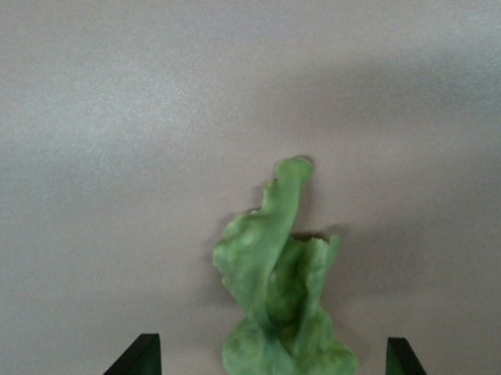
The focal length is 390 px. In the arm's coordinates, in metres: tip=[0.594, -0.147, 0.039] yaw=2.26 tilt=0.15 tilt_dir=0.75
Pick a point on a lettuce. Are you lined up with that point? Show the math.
Lettuce: pixel (280, 296)
Going straight down, the gripper lands at: (276, 330)
Gap right in the image ≈ 0.003 m
Gap up in the image ≈ 0.016 m
Image right, in the arm's axes = (cos(yaw), sin(yaw)) = (cos(2.26), sin(2.26)) = (-0.636, 0.772)
Image up, in the arm's axes = (-sin(yaw), cos(yaw)) = (-0.772, -0.636)
Move = gap right · image right + gap up · image up = 0.003 · (-0.636, 0.772) + 0.016 · (-0.772, -0.636) = (-0.014, -0.008) m
Goal = tip + move = (0.594, -0.147) + (-0.014, -0.008) = (0.580, -0.155) m
Distance to move = √((-0.014)² + (-0.008)²) = 0.016 m
Lined up (within 0.02 m)? 0.016 < 0.02, so yes
